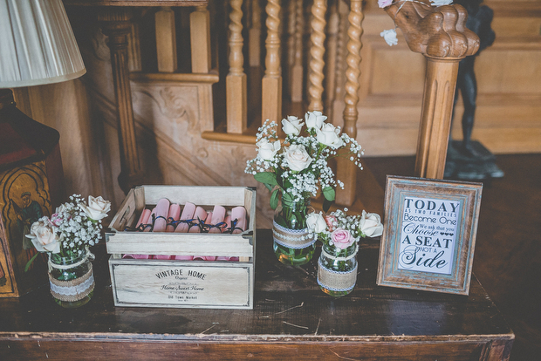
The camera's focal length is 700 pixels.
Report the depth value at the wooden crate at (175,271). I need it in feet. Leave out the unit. 4.1
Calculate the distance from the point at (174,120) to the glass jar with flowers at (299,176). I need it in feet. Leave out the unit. 1.9
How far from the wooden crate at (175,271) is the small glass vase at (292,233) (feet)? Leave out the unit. 0.8
